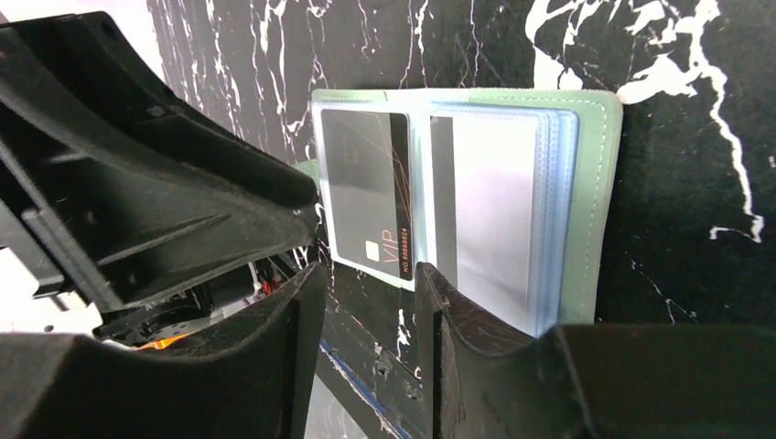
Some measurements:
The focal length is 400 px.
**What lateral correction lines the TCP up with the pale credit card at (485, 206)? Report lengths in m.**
0.044 metres right

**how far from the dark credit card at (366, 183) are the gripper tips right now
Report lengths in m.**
~0.063 metres

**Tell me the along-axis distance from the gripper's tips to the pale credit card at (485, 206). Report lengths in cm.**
~1.7 centimetres

